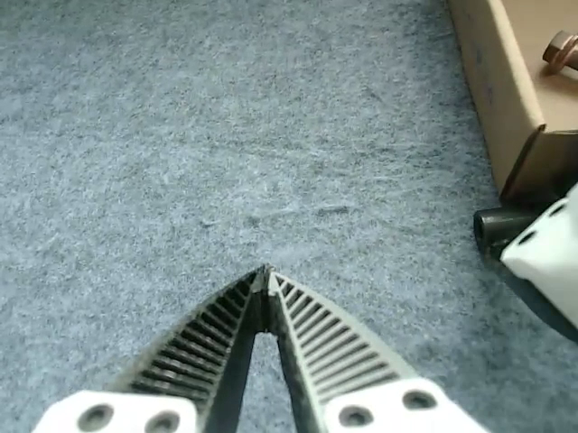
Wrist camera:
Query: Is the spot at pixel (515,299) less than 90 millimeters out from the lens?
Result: No
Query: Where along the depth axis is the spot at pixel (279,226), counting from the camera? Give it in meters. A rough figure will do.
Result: Roughly 0.20 meters
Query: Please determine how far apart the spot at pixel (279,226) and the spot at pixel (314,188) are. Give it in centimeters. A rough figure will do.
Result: Roughly 3 centimeters
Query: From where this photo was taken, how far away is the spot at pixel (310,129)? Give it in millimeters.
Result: Roughly 222 millimeters
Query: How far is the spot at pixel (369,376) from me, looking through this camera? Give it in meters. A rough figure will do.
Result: Roughly 0.08 meters
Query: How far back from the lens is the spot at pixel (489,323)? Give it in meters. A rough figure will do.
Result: Roughly 0.16 meters
